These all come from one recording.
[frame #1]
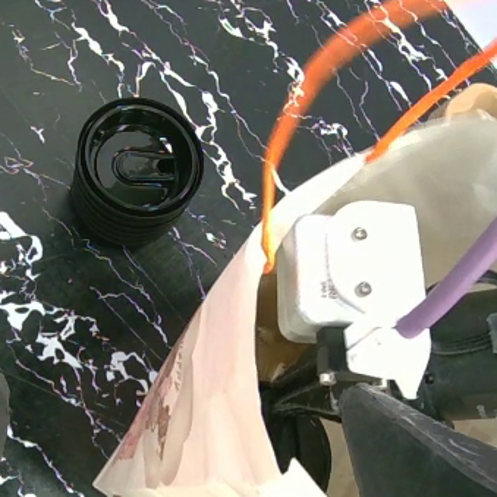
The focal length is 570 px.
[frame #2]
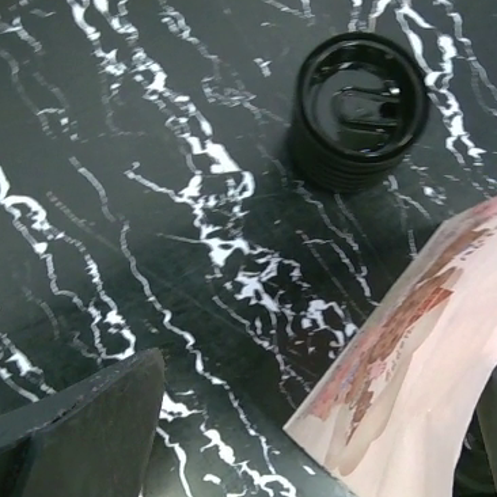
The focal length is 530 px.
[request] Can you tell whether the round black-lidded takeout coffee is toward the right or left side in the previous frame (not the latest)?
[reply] Left.
